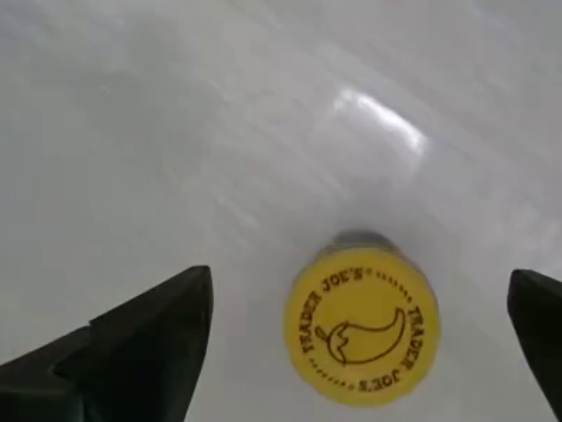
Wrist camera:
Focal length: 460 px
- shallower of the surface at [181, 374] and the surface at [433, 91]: surface at [181, 374]
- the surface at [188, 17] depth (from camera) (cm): 25.3
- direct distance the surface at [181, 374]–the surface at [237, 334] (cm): 16.8
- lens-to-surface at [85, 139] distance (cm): 26.6
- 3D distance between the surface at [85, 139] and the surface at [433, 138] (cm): 19.3
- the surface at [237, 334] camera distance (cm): 25.4
